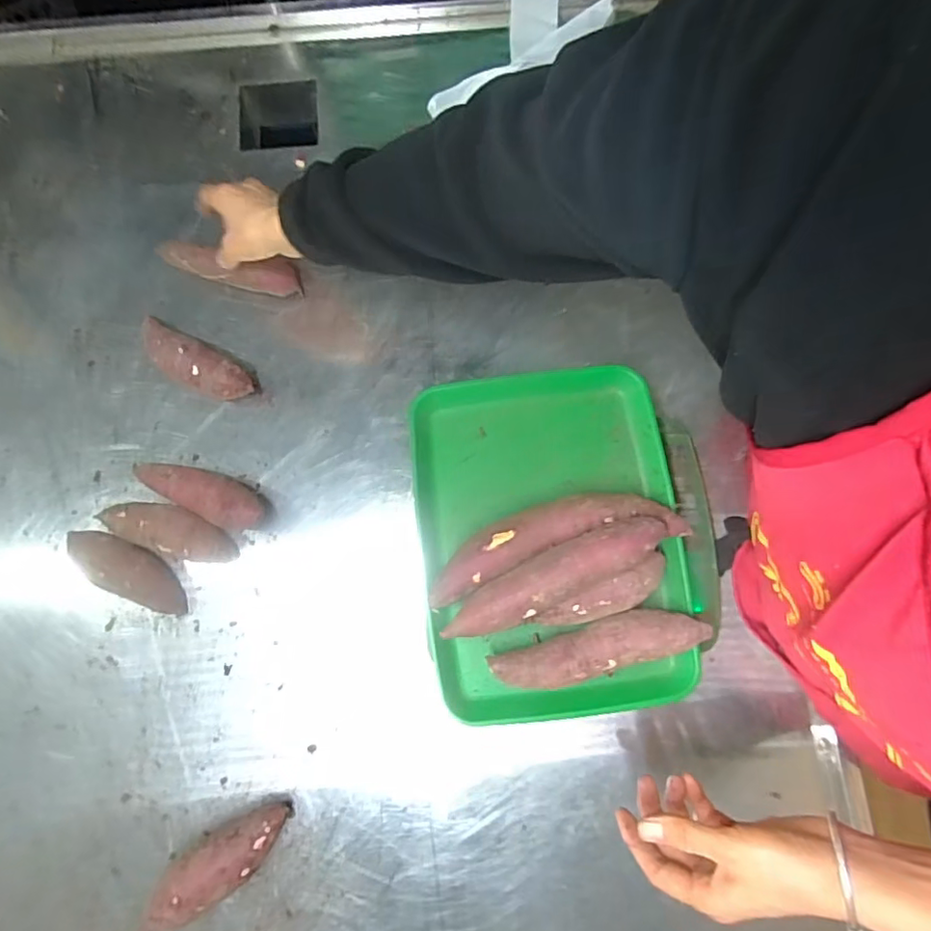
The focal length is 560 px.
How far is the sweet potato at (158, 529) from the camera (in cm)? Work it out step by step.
Edges: (111, 506), (234, 558)
Actual size: about 13.9 cm
Apparent size = sqrt((234 - 111)^2 + (558 - 506)^2) = 134 px
Distance = focal length * actual size / apparent size = 560 * 13.9 / 134 = 58.1 cm
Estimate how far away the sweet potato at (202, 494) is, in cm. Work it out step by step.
Edges: (140, 464), (263, 525)
Actual size: about 14.4 cm
Apparent size = sqrt((263 - 140)^2 + (525 - 464)^2) = 137 px
Distance = focal length * actual size / apparent size = 560 * 14.4 / 137 = 58.9 cm
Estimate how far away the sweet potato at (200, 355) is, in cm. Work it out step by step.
Edges: (142, 337), (260, 392)
Actual size: about 14.2 cm
Apparent size = sqrt((260 - 142)^2 + (392 - 337)^2) = 130 px
Distance = focal length * actual size / apparent size = 560 * 14.2 / 130 = 61.2 cm
